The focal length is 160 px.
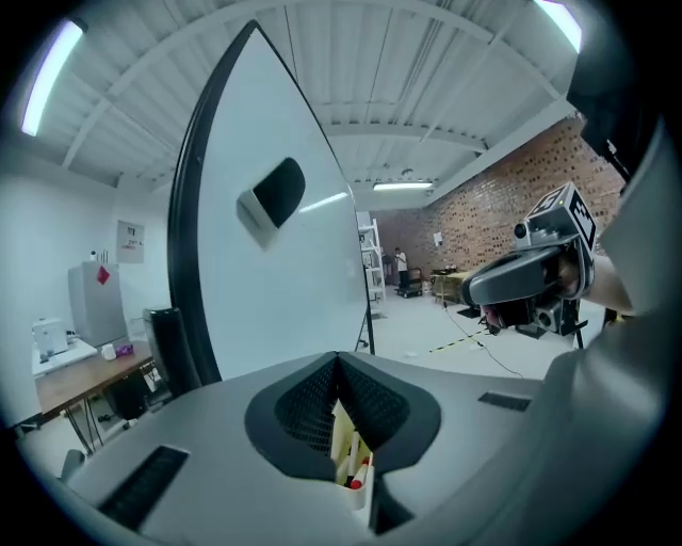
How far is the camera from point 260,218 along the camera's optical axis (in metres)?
0.158

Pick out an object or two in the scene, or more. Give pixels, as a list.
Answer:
- holder (343, 432)

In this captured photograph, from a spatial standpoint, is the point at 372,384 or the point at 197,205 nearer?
the point at 372,384

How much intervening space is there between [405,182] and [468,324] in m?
2.677

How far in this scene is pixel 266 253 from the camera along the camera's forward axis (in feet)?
0.605

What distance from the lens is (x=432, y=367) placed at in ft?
4.545

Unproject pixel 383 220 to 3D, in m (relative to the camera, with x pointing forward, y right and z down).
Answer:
(4.437, 1.304, -1.416)

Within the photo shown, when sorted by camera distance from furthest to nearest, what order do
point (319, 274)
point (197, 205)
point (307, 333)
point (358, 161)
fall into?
point (358, 161), point (319, 274), point (307, 333), point (197, 205)

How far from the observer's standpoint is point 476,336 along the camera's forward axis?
1658 mm

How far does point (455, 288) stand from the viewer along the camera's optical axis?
297.6cm

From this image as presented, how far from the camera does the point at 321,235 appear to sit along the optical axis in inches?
15.29

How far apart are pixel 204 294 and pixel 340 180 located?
2.814 feet

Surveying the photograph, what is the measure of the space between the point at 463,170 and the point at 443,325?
2.985 meters

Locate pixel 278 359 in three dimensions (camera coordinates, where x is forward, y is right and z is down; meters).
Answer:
(0.172, -0.071, 0.109)

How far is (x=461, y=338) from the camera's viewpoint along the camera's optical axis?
1738 millimetres

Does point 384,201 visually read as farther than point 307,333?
Yes

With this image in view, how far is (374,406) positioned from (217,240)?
0.161 m

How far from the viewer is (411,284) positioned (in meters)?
4.598
